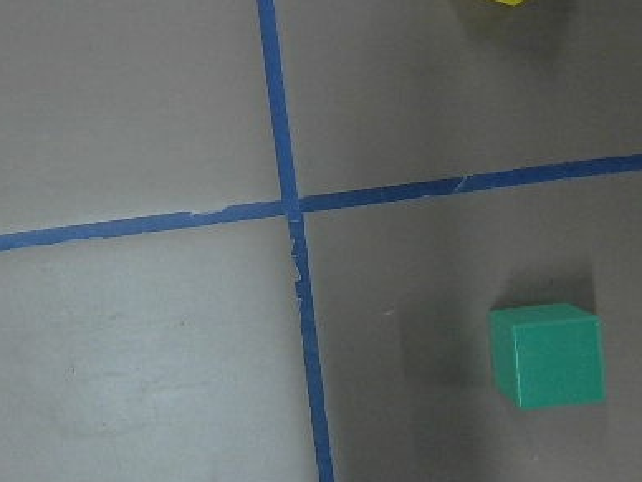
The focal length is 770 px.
What's the range from the camera to point (x=196, y=43), in centimetres?
~46.6 cm
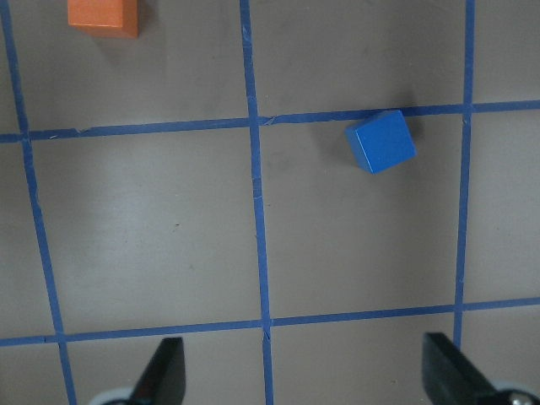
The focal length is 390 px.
What's the range from the camera to point (x=386, y=61), in centimetres?
~41.9 cm
